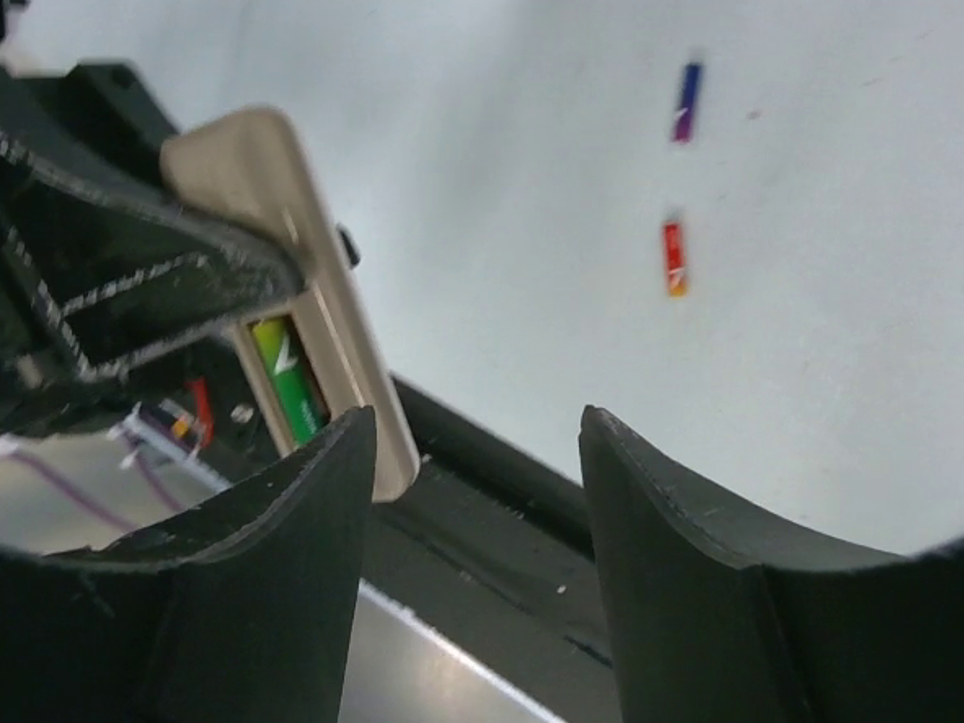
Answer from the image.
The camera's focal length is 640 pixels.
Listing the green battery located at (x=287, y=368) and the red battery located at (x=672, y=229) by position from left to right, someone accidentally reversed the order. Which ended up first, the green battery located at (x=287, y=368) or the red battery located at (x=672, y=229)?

the red battery

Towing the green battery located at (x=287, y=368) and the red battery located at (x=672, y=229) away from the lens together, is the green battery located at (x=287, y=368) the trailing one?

yes

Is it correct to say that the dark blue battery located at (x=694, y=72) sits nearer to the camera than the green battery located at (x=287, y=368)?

no

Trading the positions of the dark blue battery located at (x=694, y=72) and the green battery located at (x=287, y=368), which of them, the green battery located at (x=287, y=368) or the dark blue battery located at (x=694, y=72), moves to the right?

the green battery

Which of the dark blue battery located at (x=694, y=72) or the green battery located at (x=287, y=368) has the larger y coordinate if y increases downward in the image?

the green battery

